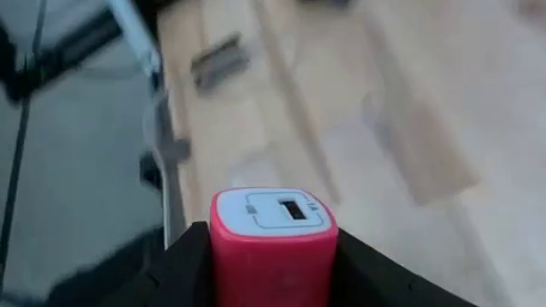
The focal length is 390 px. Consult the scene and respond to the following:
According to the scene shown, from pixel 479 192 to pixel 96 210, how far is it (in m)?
1.719

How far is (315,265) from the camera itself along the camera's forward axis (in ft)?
0.277

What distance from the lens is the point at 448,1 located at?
1.191 feet

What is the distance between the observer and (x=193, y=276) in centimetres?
7.2

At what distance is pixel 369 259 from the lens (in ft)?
0.276

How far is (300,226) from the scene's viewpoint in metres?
0.088

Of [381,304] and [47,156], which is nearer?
[381,304]

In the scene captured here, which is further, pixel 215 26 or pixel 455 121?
pixel 215 26

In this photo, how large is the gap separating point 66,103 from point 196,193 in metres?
2.240

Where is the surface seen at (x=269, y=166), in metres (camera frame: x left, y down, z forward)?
(0.004, 0.012, 0.352)

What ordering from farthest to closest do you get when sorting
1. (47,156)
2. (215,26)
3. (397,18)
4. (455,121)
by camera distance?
(47,156), (215,26), (397,18), (455,121)

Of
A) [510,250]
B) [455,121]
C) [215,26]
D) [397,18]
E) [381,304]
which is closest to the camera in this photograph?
[381,304]

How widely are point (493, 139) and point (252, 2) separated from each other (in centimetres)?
31.2

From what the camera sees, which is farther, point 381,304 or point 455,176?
point 455,176

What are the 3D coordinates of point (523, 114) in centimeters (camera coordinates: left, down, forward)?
(-17.2, -2.6, 29.0)

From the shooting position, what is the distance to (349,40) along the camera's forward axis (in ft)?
1.270

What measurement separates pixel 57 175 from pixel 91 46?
1642 mm

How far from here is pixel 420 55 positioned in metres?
0.348

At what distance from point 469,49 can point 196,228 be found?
307mm

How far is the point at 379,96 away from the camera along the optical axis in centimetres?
34.3

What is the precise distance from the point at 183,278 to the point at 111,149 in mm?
1951

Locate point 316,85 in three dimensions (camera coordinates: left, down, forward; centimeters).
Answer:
(-3.9, -6.3, 37.6)

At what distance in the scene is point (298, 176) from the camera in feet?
1.098
